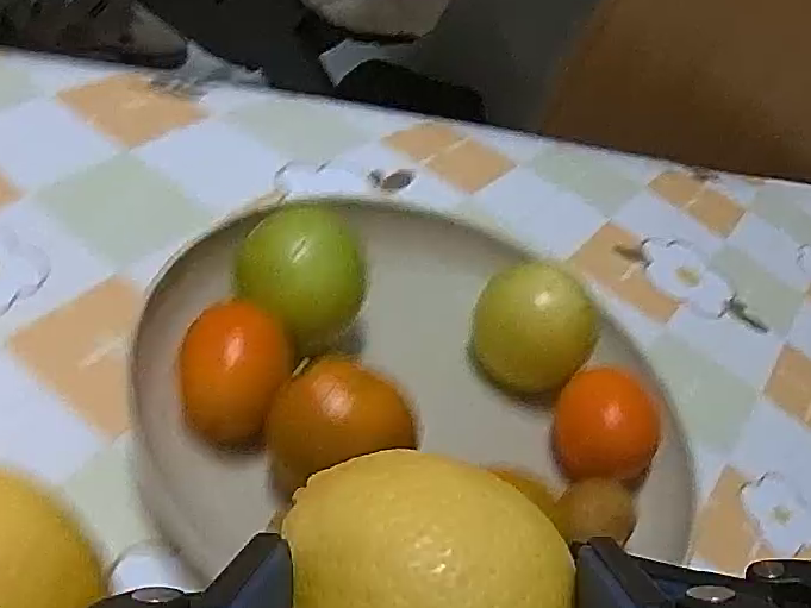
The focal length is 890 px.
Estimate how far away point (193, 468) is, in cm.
25.7
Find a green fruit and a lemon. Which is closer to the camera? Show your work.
Green fruit: pixel (300, 262), depth ≈ 28.2 cm
Lemon: pixel (432, 572), depth ≈ 14.6 cm
Compare the depths: 14.6 < 28.2
Closer: lemon
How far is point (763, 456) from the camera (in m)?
0.366
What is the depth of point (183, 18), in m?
1.062
